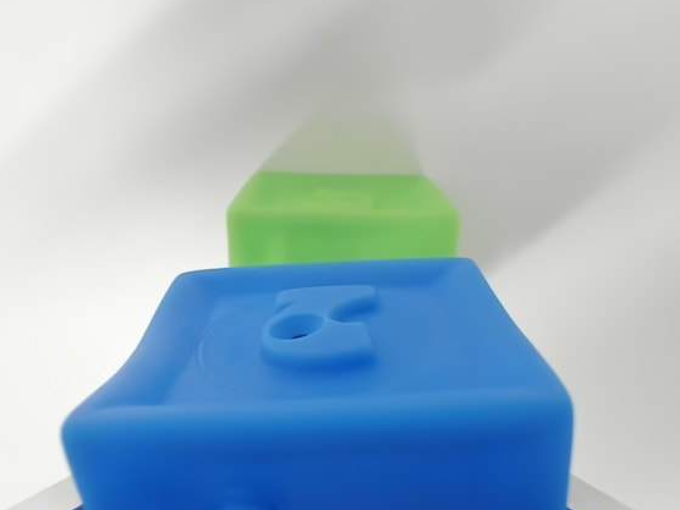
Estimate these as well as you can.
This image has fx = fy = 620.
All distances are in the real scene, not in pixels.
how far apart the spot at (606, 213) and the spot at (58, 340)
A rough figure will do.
18 cm.
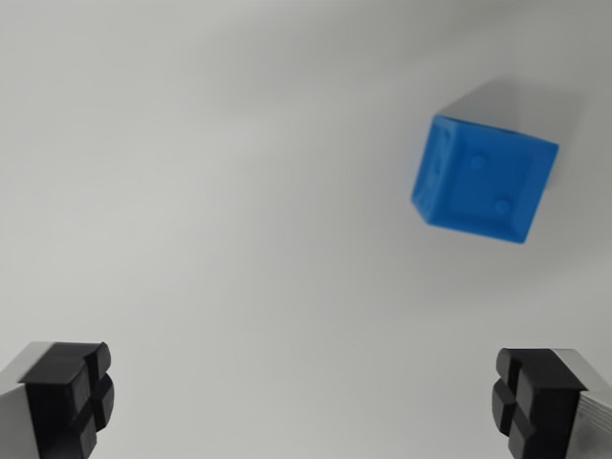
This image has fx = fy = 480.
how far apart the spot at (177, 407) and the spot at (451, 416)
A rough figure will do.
20 cm.
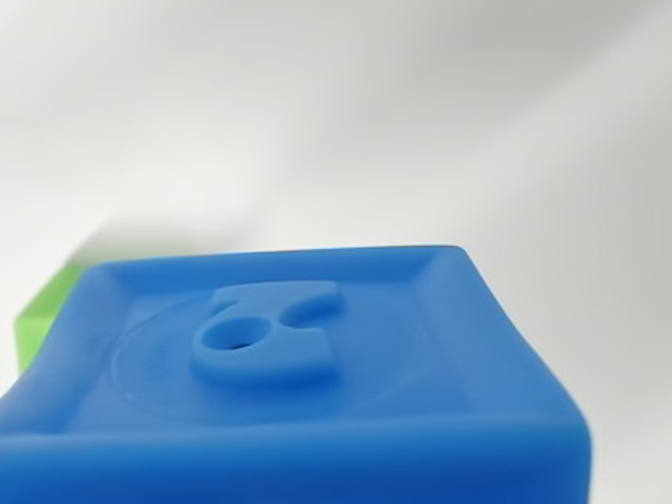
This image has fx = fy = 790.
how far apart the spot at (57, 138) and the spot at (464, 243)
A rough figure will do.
15 cm.
